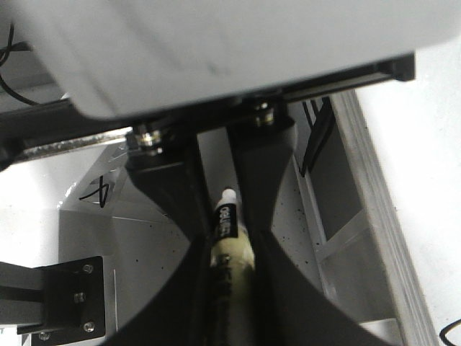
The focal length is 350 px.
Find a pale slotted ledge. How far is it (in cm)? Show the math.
Pixel: (416, 328)
Endpoints: (370, 224), (396, 216)
Size in the image = √((396 − 370)² + (224 − 216)²) = 27 px
Actual size ≈ 1.8 cm
Depth = focal length × actual size / size in the image = 350 × 1.8 / 27 = 23.3 cm
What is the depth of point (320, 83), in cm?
11.8
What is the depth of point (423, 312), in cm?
22.6
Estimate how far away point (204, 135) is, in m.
0.149
